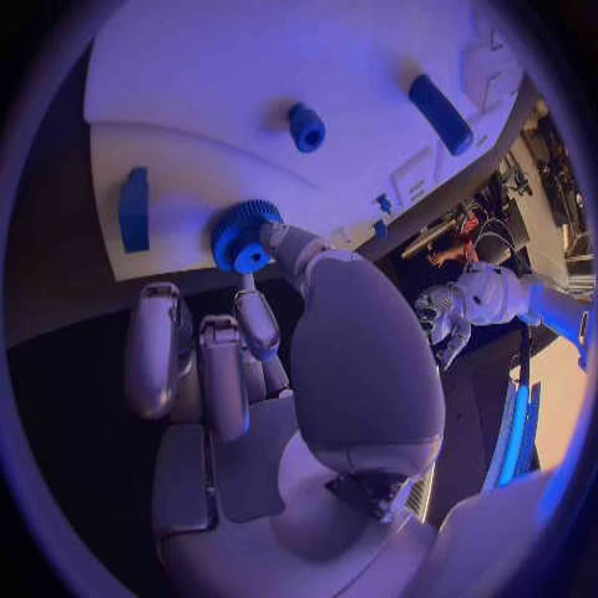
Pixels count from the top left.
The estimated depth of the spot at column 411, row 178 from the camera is 15.1 cm.
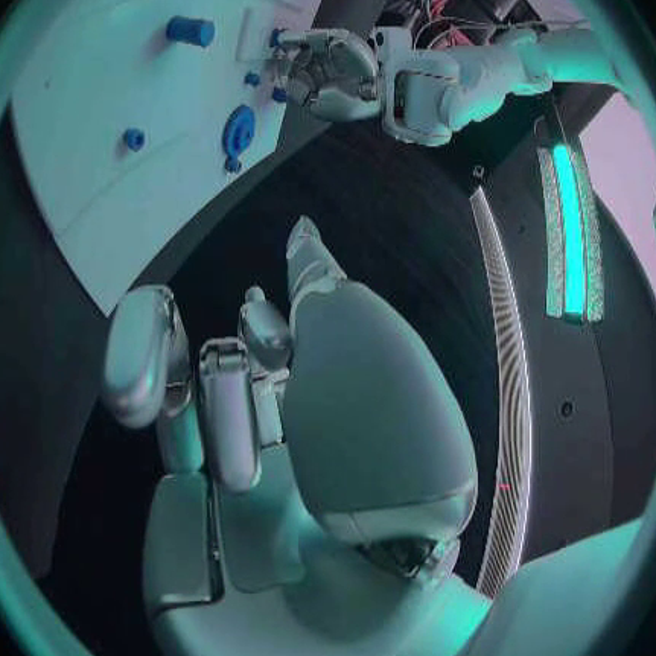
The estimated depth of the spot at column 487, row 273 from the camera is 172.1 cm.
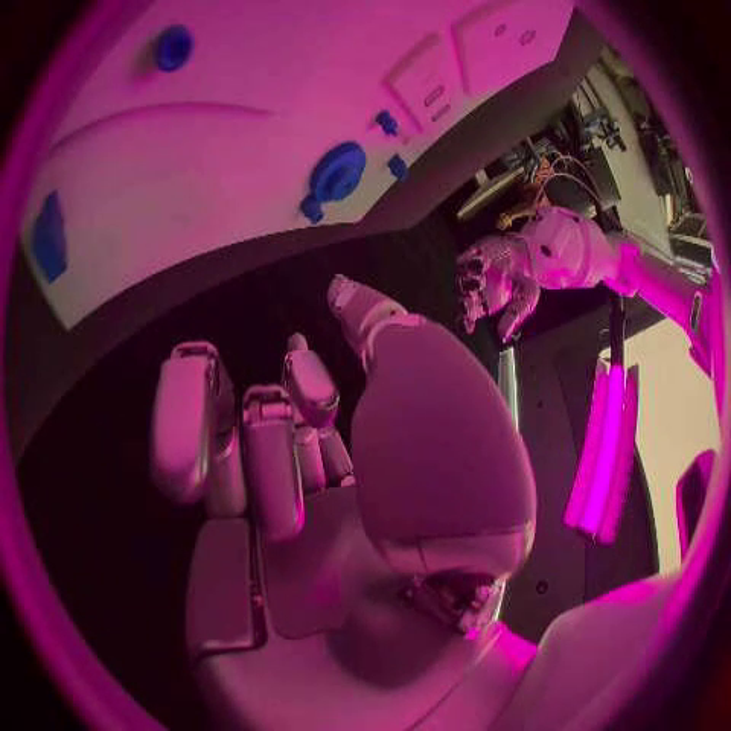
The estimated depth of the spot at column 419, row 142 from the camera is 20.2 cm.
